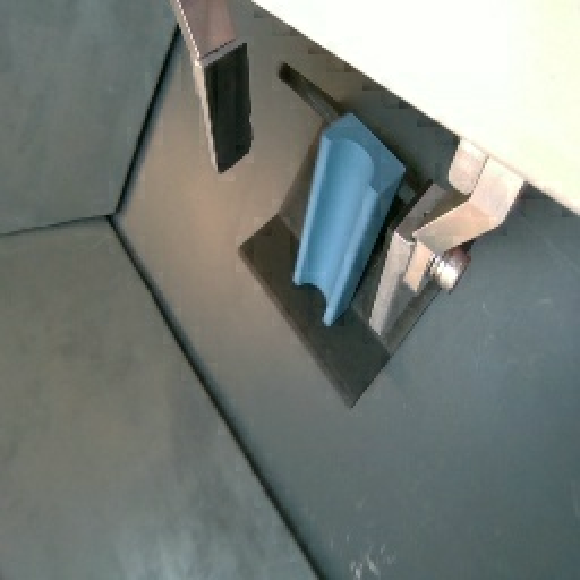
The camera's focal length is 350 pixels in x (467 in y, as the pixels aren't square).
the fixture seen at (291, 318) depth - 24.9 centimeters
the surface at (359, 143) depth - 17.5 centimeters
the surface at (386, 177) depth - 16.8 centimeters
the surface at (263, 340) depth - 30.8 centimeters
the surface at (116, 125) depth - 35.6 centimeters
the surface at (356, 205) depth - 18.8 centimeters
